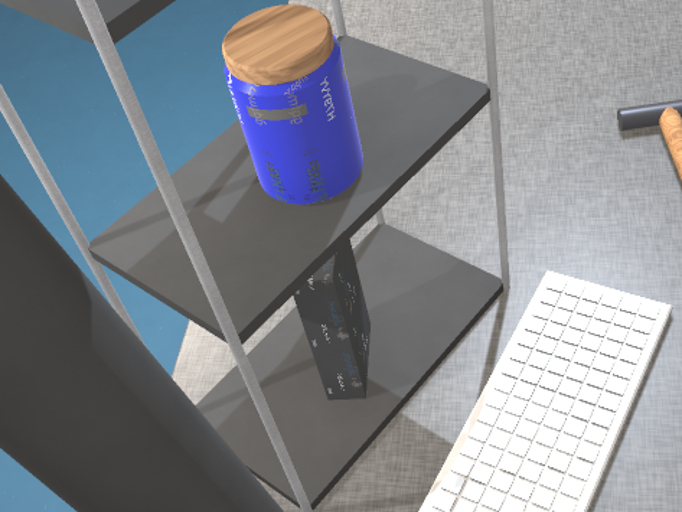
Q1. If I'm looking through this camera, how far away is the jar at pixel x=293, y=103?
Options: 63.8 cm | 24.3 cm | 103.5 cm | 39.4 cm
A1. 63.8 cm

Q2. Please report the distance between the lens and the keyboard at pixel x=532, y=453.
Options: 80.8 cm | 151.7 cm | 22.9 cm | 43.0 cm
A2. 80.8 cm

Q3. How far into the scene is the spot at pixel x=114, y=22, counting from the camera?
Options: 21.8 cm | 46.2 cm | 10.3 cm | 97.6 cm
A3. 46.2 cm

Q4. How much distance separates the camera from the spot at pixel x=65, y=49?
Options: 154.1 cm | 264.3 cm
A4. 264.3 cm

